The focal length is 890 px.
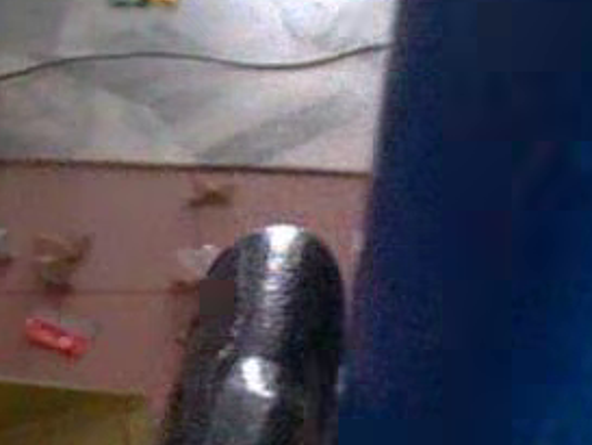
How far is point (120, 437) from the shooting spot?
0.978 meters

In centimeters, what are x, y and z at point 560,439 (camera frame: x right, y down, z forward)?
(1.8, 1.5, 5.7)

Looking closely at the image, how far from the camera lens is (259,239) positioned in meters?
0.098

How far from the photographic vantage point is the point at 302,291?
0.087 meters

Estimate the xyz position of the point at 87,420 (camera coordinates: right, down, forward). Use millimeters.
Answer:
(-230, 220, 986)

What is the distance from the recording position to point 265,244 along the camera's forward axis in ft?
0.316

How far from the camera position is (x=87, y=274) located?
1174mm

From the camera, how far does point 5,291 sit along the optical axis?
3.721 feet

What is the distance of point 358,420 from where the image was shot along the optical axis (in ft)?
0.208

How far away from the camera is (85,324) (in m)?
1.109

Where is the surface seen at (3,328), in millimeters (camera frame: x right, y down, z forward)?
(-350, 130, 1089)

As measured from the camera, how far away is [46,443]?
96.1cm
